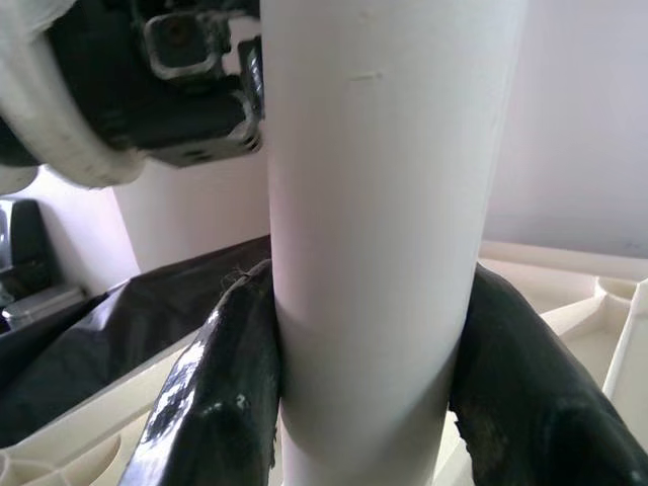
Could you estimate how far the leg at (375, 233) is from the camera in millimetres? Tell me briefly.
Roughly 59 mm.
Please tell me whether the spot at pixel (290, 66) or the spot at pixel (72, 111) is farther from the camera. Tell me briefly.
The spot at pixel (72, 111) is the farther one.
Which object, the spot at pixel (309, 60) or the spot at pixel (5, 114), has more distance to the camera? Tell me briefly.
My answer is the spot at pixel (5, 114).
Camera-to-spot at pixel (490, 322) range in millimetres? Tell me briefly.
66 mm, roughly.
